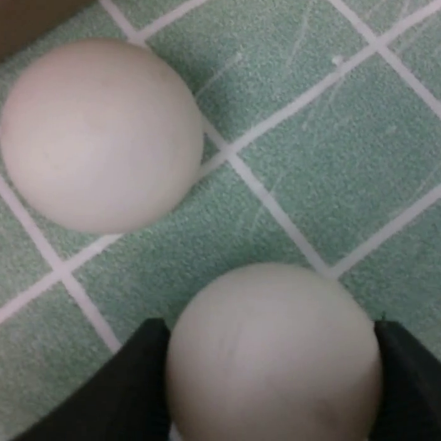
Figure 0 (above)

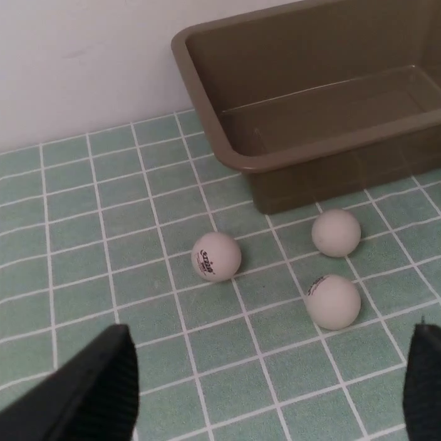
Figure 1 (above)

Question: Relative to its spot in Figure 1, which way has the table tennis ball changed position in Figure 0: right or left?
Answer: left

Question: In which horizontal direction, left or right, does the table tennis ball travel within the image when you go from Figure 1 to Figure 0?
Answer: left

